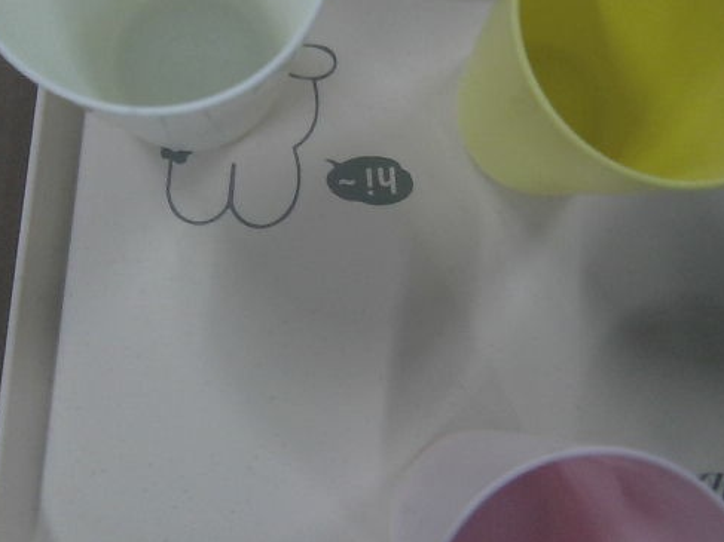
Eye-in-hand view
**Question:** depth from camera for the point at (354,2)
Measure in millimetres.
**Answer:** 228 mm

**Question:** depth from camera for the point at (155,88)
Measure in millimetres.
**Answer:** 217 mm

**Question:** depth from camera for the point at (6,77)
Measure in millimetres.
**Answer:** 214 mm

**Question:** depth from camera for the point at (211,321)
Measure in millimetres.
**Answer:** 217 mm

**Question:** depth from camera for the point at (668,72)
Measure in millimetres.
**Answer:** 209 mm

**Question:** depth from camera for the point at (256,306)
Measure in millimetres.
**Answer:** 219 mm

